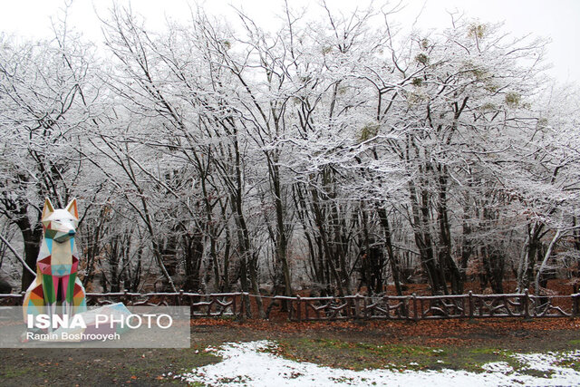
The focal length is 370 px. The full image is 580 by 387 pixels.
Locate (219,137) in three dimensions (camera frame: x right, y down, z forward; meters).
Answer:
(-2.22, -1.77, 11.71)

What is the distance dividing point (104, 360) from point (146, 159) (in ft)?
30.4

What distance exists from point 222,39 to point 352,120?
471cm

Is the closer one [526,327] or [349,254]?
[526,327]

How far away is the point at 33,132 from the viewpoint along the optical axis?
10.8m

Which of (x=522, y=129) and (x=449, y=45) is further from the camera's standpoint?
(x=522, y=129)

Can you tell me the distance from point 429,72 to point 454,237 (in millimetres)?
9640

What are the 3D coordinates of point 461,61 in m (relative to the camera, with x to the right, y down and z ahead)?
(4.92, -3.79, 10.64)

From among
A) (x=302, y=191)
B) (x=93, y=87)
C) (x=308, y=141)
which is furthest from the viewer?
(x=302, y=191)

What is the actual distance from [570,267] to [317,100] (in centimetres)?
1569

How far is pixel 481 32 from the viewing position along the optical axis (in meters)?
11.4

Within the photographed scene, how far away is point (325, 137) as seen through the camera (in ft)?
34.2

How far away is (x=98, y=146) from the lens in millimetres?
12438

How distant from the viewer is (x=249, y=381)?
5.72 metres

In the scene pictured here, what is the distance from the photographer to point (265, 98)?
37.2ft

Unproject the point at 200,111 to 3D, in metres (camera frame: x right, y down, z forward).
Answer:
(-2.70, -2.49, 11.21)

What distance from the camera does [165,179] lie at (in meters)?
15.0

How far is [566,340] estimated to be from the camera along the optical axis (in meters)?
9.23

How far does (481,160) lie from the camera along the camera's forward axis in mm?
11875

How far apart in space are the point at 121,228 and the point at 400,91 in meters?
13.1

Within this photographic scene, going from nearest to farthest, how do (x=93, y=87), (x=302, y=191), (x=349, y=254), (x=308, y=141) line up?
1. (x=308, y=141)
2. (x=93, y=87)
3. (x=302, y=191)
4. (x=349, y=254)

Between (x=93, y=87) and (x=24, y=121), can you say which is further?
(x=93, y=87)

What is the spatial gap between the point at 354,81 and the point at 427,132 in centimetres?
297
